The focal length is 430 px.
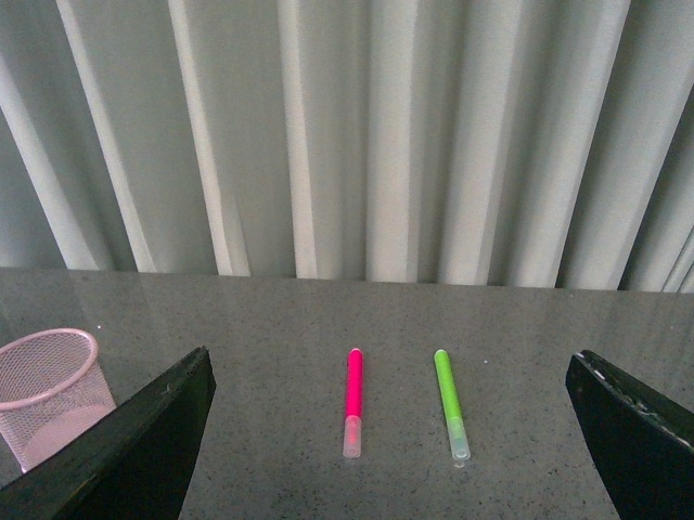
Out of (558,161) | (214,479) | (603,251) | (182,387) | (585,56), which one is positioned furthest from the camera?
(603,251)

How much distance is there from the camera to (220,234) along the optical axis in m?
0.62

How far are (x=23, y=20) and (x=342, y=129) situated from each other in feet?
1.30

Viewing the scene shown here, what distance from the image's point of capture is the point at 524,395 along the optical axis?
0.44 m

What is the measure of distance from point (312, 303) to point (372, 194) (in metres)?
0.17

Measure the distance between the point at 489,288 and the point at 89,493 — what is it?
0.62 meters

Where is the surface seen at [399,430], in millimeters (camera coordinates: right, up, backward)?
(49, -156, -407)

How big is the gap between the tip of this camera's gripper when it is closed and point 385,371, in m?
0.39

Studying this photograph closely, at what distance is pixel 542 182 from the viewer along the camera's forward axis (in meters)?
0.56

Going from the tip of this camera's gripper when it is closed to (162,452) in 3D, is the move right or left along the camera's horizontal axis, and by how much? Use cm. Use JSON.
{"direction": "left", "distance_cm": 4.2}

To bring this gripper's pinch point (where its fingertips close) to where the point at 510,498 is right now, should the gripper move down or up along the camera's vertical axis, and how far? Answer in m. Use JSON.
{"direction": "down", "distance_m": 0.167}

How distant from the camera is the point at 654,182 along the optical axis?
1.739 feet

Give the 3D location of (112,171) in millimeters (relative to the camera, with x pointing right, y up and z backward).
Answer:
(-313, 125, -571)

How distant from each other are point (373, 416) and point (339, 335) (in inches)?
5.32

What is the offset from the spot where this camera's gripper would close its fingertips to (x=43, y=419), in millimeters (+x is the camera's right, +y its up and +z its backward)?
(-226, -89, -207)

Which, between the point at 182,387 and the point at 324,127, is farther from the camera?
the point at 324,127

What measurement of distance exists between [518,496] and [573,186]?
14.61 inches

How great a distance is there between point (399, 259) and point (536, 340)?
21.3 cm

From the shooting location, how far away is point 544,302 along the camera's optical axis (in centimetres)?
59.7

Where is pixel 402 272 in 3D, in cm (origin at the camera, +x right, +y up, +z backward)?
(8.2, -1.1, -64.1)

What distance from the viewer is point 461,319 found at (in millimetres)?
567

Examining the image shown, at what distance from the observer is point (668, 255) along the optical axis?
57.9cm

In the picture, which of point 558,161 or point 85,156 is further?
point 85,156

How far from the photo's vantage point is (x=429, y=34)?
48.1 centimetres

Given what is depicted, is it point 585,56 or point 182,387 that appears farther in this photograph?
point 585,56

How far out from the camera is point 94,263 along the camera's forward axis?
67.6 cm

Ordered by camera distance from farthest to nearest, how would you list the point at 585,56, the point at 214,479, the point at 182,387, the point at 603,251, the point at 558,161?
the point at 603,251 → the point at 558,161 → the point at 585,56 → the point at 214,479 → the point at 182,387
